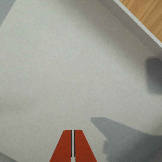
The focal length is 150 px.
<question>I need the actual distance from point 112,1 to the tray near 68,82, not the on-screen one.</question>
<answer>94 mm</answer>
<question>What's the distance from my viewpoint to point 115,93?</question>
<answer>182 mm</answer>
<question>How far back from the lens is the tray near 68,82?</question>
<answer>174 mm</answer>
<question>How far is point 46,89 from where the picture was taken?</question>
<answer>176 mm</answer>
<question>Using depth, how far is point 27,34 from point 115,93?</question>
<answer>121 mm</answer>
<question>From where this photo was taken, how far away is point 32,114?</question>
<answer>187 mm</answer>
<question>What depth would a depth sensor at the camera report for point 27,34?</question>
<answer>153 mm</answer>
<question>Tell me the distance between point 121,16 and point 39,80.</question>
<answer>108 mm</answer>
